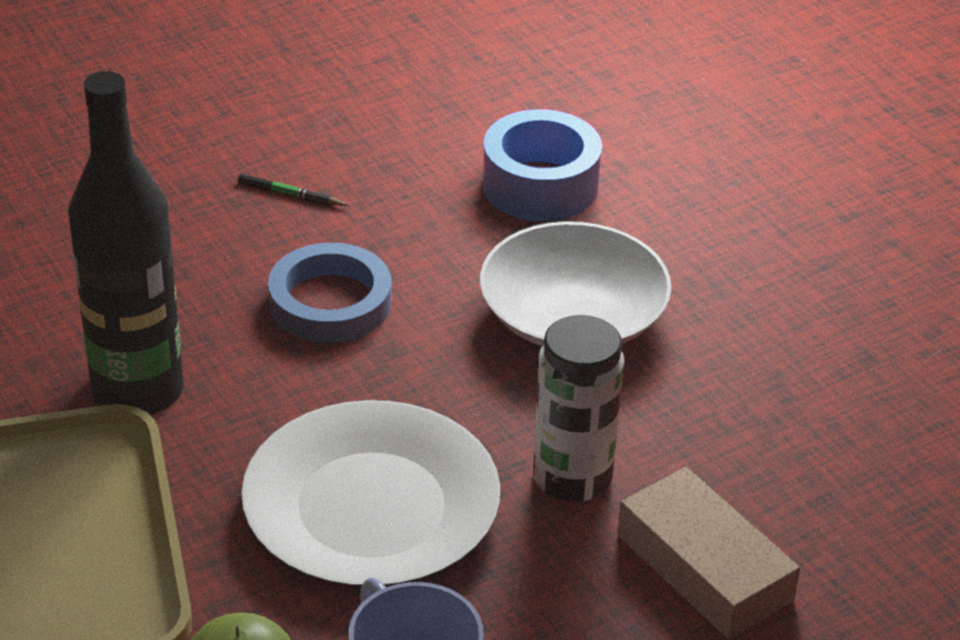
quick check: the bottle located at [124, 263] or the bowl located at [574, 279] closer to cam?

the bottle

quick check: pixel [671, 549] or the pencil located at [289, 190] closer to cam?

pixel [671, 549]

quick check: pixel [72, 183] or pixel [98, 586] closer to cam?

pixel [98, 586]

